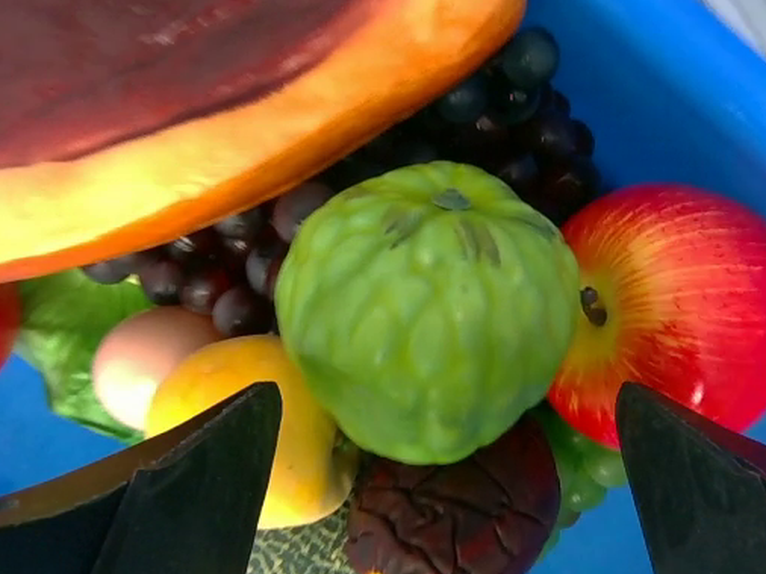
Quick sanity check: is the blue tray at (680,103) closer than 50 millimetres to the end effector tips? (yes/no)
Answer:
No.
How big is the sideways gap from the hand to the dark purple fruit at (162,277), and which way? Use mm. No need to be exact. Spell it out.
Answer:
Left: one hundred five millimetres.
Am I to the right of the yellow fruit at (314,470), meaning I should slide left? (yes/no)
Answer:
Yes.
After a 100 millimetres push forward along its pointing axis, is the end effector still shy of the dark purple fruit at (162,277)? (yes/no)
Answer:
No.
